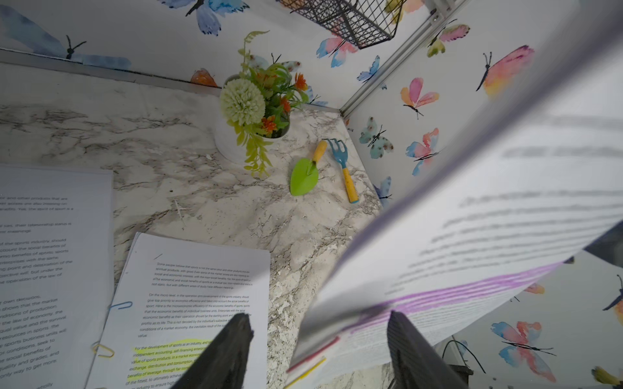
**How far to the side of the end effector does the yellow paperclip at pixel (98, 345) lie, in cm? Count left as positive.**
+24.9

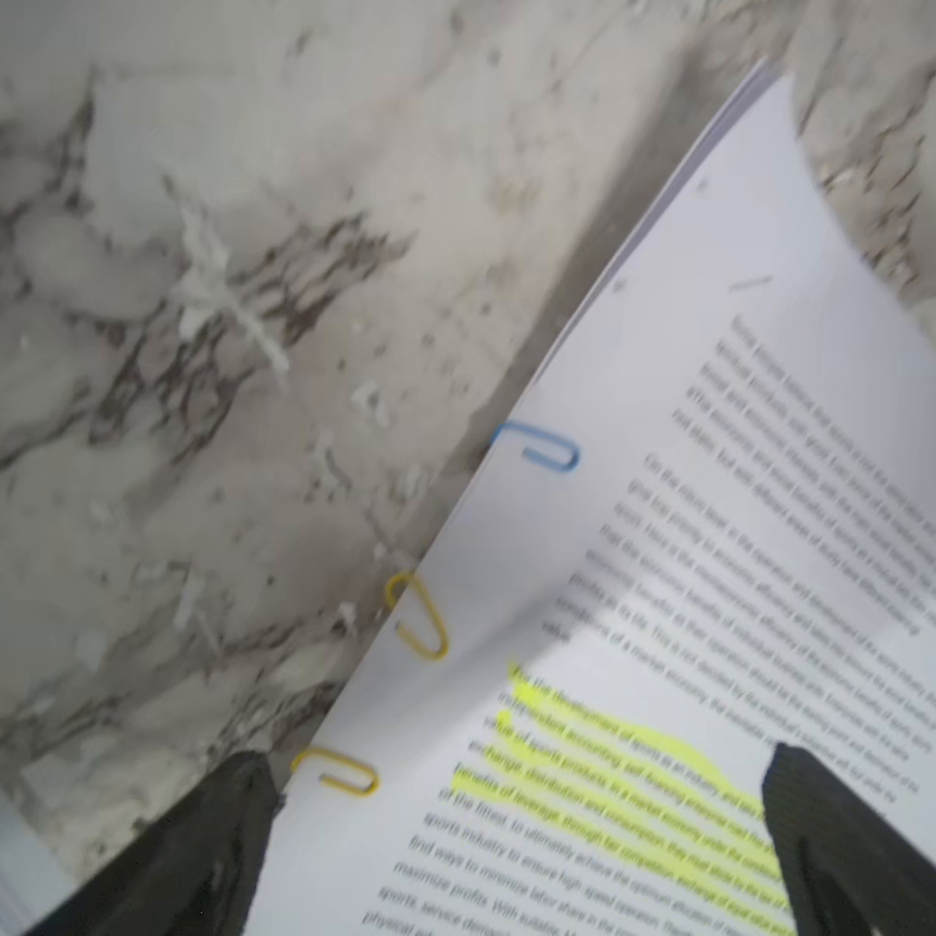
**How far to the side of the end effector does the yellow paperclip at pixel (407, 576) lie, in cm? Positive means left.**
+2.2

